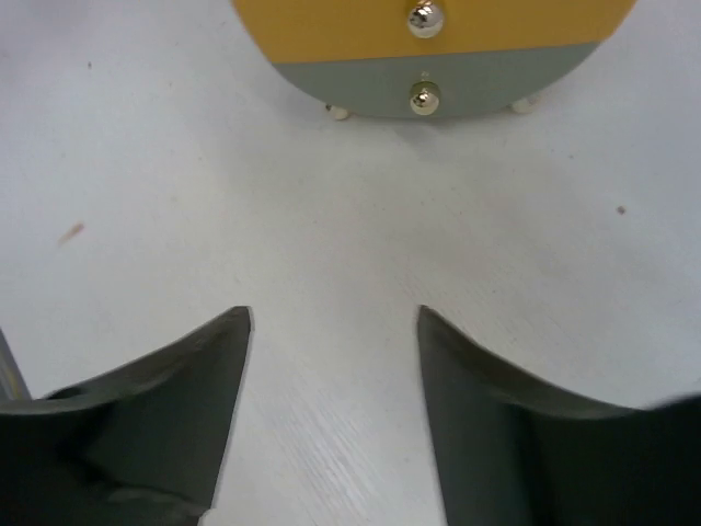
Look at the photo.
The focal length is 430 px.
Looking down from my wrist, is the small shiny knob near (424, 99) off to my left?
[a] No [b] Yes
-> [a]
